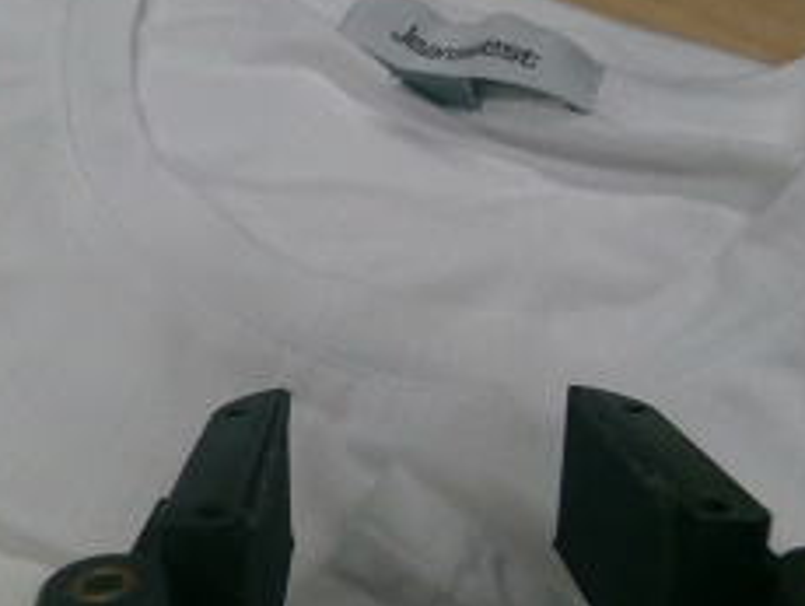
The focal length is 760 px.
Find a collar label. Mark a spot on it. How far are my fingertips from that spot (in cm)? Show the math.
Where the fingertips would meet: at (419, 439), depth: about 11.2 cm
Collar label: at (470, 47), depth: about 16.7 cm
Forward = object depth - fingertip depth = 16.7 - 11.2 = 5.5 cm
Right of the fingertips: about 1.6 cm
Down from the fingertips: about -8.3 cm
Straight-line distance = sqrt(forward^2 + right^2 + down^2) = sqrt(5.5^2 + 1.6^2 + (-8.3)^2) = 10.1 cm
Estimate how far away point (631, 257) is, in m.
0.148
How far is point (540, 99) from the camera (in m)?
0.164
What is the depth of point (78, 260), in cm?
13.8
